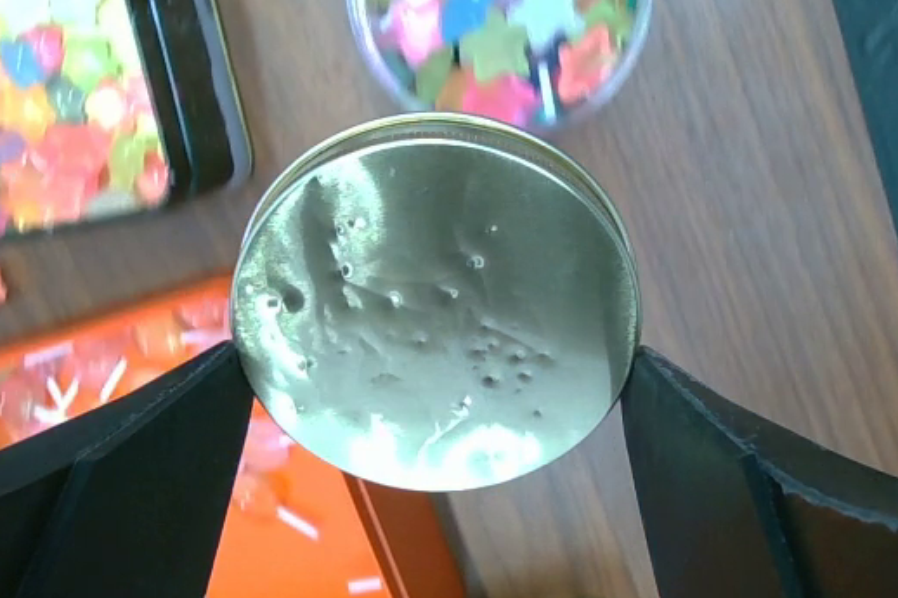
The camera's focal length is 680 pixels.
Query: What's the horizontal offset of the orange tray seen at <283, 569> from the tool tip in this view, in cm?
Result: 7.6 cm left.
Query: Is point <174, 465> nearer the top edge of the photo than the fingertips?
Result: No.
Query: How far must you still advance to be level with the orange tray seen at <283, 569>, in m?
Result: About 0.011 m.
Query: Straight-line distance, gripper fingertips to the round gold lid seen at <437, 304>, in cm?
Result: About 2.9 cm.
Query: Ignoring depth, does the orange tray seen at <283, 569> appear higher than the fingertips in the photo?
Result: No.
